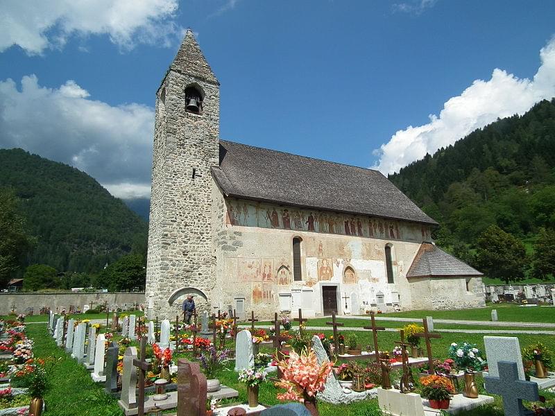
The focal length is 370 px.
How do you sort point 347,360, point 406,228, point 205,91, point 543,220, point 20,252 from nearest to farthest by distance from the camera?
point 347,360 → point 205,91 → point 406,228 → point 20,252 → point 543,220

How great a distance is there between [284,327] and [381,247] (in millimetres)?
15409

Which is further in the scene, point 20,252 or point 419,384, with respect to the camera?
point 20,252

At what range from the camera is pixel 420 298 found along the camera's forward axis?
28766mm

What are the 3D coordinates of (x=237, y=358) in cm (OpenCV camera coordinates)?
(-103, 389, 951)

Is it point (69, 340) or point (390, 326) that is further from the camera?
point (390, 326)

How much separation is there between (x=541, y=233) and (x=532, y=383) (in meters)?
56.6

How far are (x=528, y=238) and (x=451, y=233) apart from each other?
1355 cm

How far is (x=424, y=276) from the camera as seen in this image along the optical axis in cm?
2856

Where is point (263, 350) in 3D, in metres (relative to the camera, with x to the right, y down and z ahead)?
(-0.45, 4.50, 11.60)

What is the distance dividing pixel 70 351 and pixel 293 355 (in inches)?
451

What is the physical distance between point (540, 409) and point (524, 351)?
4.22m

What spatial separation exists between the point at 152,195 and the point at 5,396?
730 inches

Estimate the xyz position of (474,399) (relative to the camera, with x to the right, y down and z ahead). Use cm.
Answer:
(355, 345, 661)

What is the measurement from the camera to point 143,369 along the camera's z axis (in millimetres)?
6102

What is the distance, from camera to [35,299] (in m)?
33.8

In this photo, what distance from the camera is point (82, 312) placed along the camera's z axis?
114ft

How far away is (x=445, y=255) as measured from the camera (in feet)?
98.6

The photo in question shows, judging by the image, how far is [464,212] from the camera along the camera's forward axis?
251 feet

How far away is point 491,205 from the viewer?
7912cm

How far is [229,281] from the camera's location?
21.4m

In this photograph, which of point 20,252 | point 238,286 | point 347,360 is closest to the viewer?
point 347,360

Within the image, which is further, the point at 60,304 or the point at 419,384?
the point at 60,304
